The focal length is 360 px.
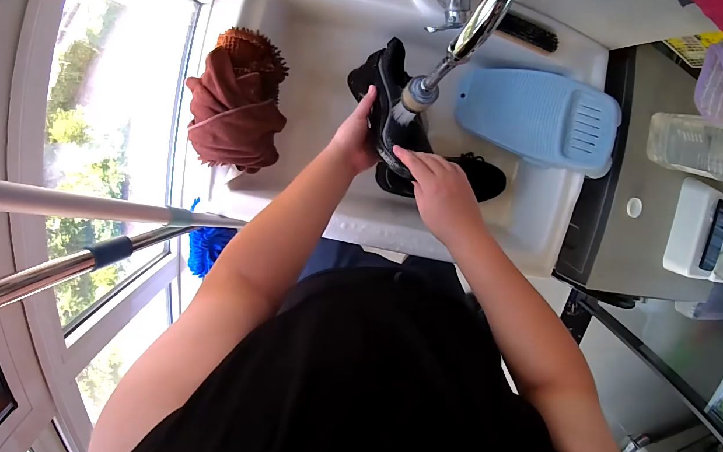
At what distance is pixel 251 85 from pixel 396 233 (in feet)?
1.164

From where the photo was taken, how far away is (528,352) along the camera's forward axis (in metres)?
0.383

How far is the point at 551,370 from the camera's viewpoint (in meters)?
0.357

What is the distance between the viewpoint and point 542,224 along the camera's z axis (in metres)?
0.633

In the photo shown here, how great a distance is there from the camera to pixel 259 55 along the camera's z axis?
53.4 centimetres

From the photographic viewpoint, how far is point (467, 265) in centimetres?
45.5

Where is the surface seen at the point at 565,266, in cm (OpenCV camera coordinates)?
(45.0, 9.0, 69.7)

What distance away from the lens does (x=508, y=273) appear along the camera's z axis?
0.438m

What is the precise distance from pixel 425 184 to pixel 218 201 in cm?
36.4

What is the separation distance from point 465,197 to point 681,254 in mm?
609

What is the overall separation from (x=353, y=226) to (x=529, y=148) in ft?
1.216

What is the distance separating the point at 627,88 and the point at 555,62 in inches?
6.53

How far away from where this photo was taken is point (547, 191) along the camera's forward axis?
651mm

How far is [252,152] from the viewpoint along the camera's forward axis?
1.867 feet

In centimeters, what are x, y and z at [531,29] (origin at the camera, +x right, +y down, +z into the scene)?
(29.5, -34.0, 50.4)

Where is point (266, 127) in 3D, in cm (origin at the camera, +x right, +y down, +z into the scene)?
(-16.0, -16.6, 57.9)

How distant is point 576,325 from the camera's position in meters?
1.591
